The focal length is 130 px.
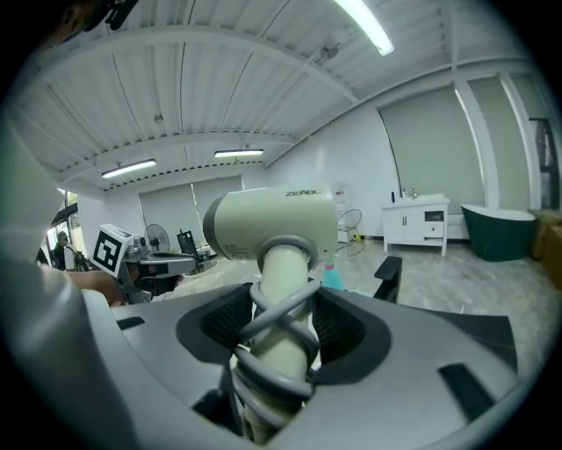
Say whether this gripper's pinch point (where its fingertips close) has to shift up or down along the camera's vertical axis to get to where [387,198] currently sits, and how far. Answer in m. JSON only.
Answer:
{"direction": "up", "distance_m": 0.490}

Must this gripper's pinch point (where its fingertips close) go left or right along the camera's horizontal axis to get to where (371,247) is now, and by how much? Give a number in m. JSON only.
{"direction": "right", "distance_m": 1.623}

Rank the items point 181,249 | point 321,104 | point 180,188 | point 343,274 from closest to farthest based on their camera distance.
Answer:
point 343,274 → point 321,104 → point 181,249 → point 180,188

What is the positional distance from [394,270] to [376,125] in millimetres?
2830

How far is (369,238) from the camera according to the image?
2.482 m

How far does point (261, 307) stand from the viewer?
0.253ft

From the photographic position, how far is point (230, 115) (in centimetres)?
182.8

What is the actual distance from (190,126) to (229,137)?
0.806m

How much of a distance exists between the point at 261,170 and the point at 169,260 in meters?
5.117

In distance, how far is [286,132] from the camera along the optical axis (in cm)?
289.0

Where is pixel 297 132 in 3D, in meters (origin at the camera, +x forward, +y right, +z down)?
(2.985, 0.355, -2.285)

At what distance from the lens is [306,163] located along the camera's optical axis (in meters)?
3.353

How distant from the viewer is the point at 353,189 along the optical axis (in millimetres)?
2533

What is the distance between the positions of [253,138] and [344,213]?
2.517 meters

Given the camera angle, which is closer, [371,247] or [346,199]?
[371,247]

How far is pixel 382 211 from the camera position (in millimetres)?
1766

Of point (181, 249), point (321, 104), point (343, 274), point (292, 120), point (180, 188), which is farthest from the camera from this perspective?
point (180, 188)

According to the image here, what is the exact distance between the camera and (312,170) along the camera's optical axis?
10.725 feet

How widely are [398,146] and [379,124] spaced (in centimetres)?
51.5

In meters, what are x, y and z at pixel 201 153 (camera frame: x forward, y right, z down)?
(2.792, -2.040, -1.721)

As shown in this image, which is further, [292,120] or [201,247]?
[201,247]

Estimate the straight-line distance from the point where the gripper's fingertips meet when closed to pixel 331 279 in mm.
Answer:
365

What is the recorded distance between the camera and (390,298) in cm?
22.8

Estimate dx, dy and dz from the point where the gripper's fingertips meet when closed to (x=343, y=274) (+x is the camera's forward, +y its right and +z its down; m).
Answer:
(1.563, 0.842, 0.670)

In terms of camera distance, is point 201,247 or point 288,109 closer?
point 288,109

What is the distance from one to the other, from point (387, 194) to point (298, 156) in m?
2.494

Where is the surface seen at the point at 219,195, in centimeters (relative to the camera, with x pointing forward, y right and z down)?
(418.7, -213.4, -90.2)
